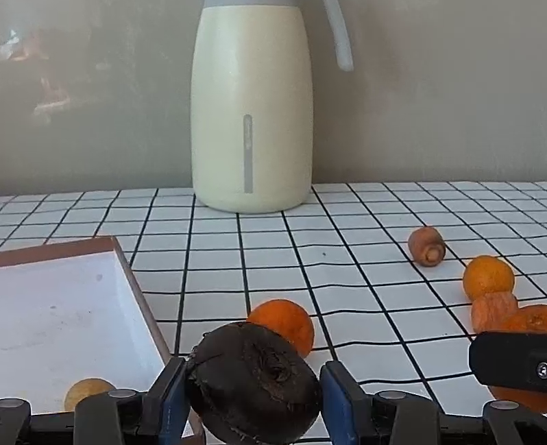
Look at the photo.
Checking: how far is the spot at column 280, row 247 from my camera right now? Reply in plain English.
About 0.46 metres.

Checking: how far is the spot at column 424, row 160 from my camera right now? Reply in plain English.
About 0.68 metres.

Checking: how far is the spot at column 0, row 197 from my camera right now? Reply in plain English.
About 0.59 metres.

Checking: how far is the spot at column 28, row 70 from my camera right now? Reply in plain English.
About 0.59 metres.

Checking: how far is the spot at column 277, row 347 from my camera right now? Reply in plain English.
About 0.15 metres.

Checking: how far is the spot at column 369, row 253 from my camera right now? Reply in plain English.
About 0.44 metres.

